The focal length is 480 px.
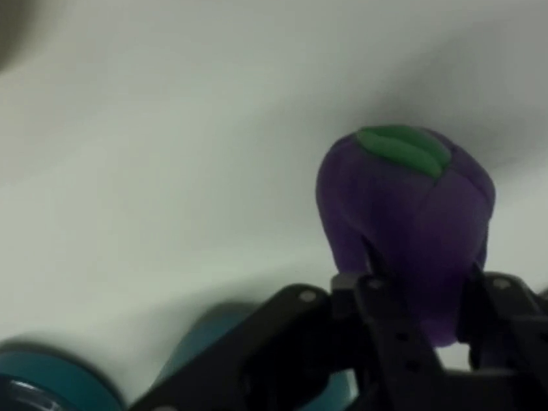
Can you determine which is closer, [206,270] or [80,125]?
[80,125]

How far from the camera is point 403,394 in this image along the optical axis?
3.09 inches

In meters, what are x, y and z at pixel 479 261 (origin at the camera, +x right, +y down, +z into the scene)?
(0.064, 0.018, 0.144)

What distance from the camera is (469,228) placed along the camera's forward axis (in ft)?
0.451

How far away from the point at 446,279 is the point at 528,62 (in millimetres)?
113

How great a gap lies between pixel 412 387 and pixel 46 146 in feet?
0.772

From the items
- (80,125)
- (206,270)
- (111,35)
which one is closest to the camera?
(111,35)

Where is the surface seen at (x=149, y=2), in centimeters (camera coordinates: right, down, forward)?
(-5.4, -8.9, 21.5)

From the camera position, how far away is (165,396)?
0.297 ft

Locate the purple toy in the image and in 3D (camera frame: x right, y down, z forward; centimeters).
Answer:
(407, 204), at (3.9, 0.0, 13.8)

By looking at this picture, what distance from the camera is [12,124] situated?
25.8cm

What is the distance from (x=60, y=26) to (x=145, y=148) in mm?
65

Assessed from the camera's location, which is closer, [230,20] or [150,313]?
[230,20]

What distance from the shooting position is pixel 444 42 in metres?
0.194

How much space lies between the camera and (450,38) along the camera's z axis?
0.632ft

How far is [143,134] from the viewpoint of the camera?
0.800 feet

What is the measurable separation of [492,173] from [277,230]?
0.360ft

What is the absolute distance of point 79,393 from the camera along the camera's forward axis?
0.307 m
